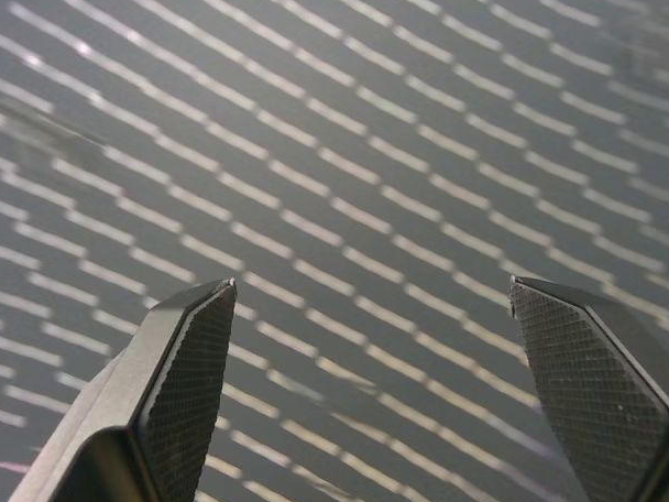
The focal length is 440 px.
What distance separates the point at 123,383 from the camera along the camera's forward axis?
0.208 feet

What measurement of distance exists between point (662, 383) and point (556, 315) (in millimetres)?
25

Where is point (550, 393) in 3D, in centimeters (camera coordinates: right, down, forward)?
(4.3, 2.8, 8.6)

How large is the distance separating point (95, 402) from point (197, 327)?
0.066ft

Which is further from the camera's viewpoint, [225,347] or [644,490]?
[225,347]

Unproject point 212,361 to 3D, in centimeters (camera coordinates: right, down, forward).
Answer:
(-2.4, 2.2, 8.5)

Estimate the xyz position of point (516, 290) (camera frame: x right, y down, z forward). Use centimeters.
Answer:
(4.3, 0.9, 10.4)

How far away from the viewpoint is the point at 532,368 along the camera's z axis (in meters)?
0.095

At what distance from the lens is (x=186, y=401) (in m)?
0.072

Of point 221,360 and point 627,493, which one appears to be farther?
point 221,360

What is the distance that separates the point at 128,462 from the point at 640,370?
0.074 m

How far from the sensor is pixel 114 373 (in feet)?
0.213

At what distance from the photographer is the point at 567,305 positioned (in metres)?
0.079

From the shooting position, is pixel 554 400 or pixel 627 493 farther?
pixel 554 400

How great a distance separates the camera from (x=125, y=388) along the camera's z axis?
6.2 centimetres

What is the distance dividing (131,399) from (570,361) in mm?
74

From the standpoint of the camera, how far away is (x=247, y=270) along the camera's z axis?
0.650 ft

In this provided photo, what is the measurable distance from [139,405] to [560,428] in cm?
7.4

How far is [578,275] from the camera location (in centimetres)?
19.6

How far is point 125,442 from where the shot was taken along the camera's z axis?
0.059 m
